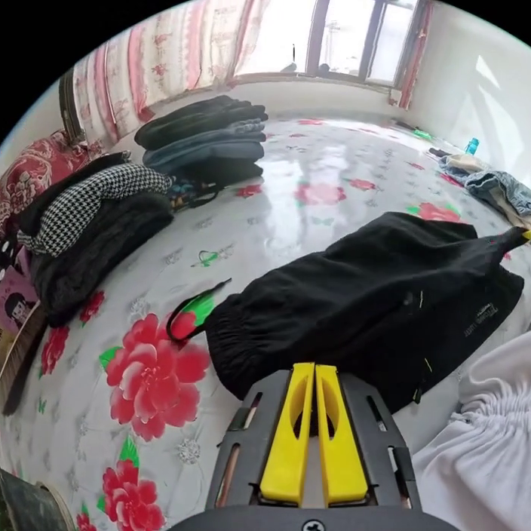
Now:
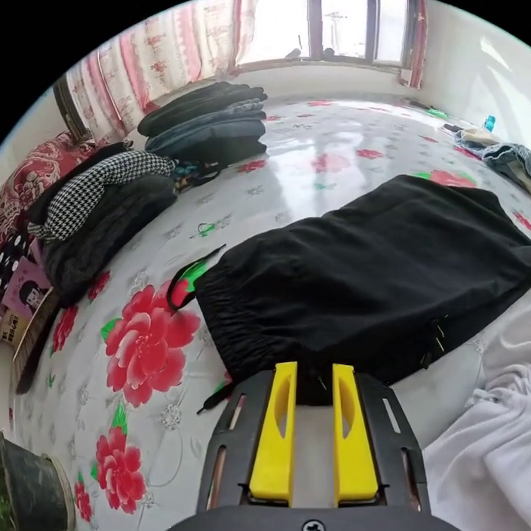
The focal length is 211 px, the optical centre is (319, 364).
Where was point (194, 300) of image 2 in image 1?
[201, 335]
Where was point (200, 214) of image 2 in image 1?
[199, 240]
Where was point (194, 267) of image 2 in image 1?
[199, 299]
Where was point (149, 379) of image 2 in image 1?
[160, 413]
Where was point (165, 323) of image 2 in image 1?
[173, 356]
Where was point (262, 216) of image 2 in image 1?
[263, 249]
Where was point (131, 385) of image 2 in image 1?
[140, 418]
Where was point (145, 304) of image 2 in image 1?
[149, 334]
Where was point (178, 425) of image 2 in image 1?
[197, 459]
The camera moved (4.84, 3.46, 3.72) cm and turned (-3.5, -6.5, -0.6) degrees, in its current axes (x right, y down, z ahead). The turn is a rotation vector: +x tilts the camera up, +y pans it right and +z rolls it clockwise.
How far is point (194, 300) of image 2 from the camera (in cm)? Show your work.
Same point in image 1: (201, 335)
Lens distortion: too large to triangulate
Depth ≈ 30.3 cm
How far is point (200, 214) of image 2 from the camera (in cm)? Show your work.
Same point in image 1: (199, 240)
Lens distortion: too large to triangulate
Depth ≈ 38.1 cm
